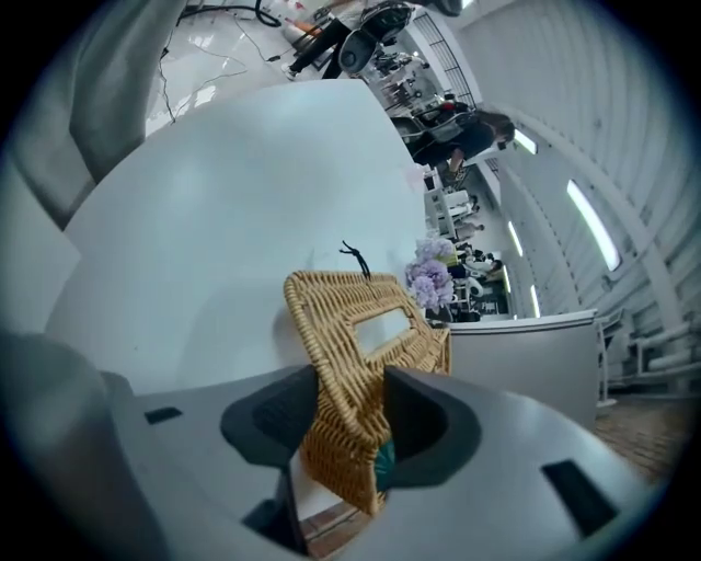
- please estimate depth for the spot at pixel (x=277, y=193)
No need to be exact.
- 16 centimetres.
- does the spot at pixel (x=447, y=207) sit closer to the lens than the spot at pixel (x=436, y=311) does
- No.
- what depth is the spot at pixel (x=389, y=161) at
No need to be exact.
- 44 centimetres.
